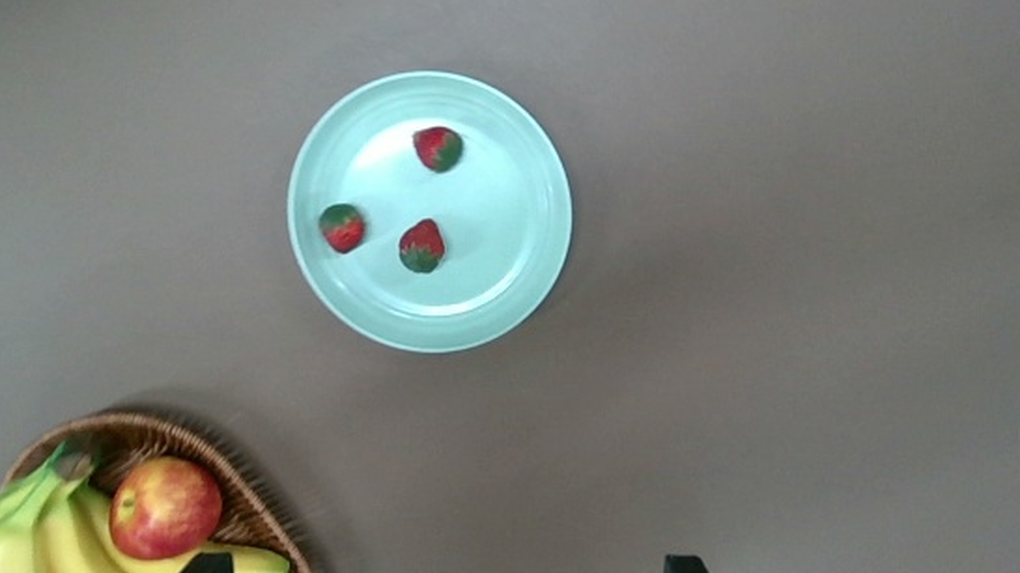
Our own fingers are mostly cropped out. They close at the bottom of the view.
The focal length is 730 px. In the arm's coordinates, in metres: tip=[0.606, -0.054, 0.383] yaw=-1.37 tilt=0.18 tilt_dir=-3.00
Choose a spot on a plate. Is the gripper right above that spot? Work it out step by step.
Plate: pixel (501, 213)
Spot straight below the gripper: (488, 243)
Gap right in the picture: about 0.009 m
Gap up in the picture: about 0.022 m
Picture right, in the arm's axes = (cos(yaw), sin(yaw)) = (cos(-1.37), sin(-1.37)) = (0.199, -0.980)
Picture up, in the arm's axes = (-sin(yaw), cos(yaw)) = (0.980, 0.199)
Move = gap right * picture right + gap up * picture up = 0.009 * (0.199, -0.980) + 0.022 * (0.980, 0.199) = (0.023, -0.004) m
Target = tip + move = (0.606, -0.054) + (0.023, -0.004) = (0.629, -0.058) m
Length of the move = sqrt(0.023^2 + (-0.004)^2) = 0.023 m
Lined up (within 0.02 m)? 0.023 >= 0.02, so no
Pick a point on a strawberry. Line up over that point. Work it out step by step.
Strawberry: pixel (423, 247)
Spot straight below the gripper: (488, 243)
Gap right in the picture: about -0.044 m
Gap up in the picture: about 0.003 m
Picture right, in the arm's axes = (cos(yaw), sin(yaw)) = (cos(-1.37), sin(-1.37)) = (0.199, -0.980)
Picture up, in the arm's axes = (-sin(yaw), cos(yaw)) = (0.980, 0.199)
Move = gap right * picture right + gap up * picture up = -0.044 * (0.199, -0.980) + 0.003 * (0.980, 0.199) = (-0.006, 0.044) m
Target = tip + move = (0.606, -0.054) + (-0.006, 0.044) = (0.600, -0.010) m
Length of the move = sqrt((-0.006)^2 + 0.044^2) = 0.044 m
Lined up before moving (within 0.02 m)? 0.044 >= 0.02, so no
